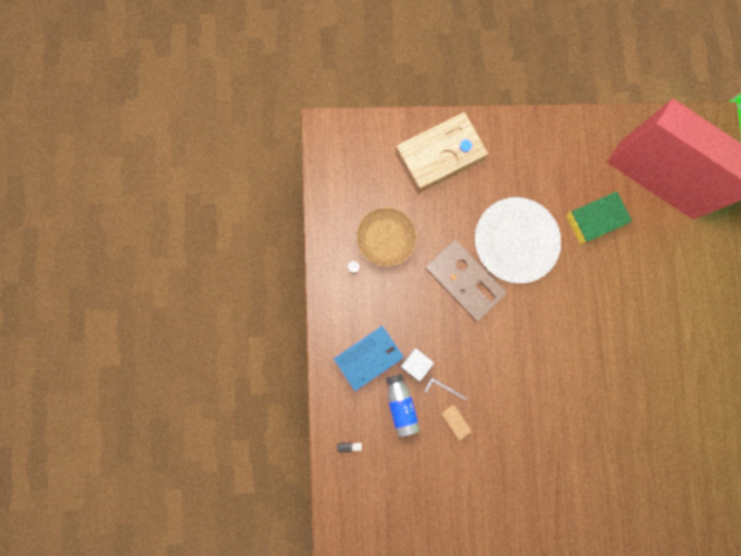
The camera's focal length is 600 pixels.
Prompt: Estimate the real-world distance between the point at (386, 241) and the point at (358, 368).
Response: 24.1 centimetres

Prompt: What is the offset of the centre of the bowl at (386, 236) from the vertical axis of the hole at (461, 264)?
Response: 14.9 centimetres

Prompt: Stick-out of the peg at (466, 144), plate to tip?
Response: 1.0 centimetres

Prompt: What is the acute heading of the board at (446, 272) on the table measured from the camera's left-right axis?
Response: 47°

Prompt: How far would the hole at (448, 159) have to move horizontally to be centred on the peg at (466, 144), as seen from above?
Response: 4.1 centimetres

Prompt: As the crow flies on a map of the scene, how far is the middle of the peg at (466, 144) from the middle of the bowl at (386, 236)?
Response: 22.5 centimetres

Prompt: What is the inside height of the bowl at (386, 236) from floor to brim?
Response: 2.4 centimetres

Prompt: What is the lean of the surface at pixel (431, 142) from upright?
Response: 90°

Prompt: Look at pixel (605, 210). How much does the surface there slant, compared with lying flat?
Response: 0°

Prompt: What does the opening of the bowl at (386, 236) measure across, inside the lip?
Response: 10.8 centimetres

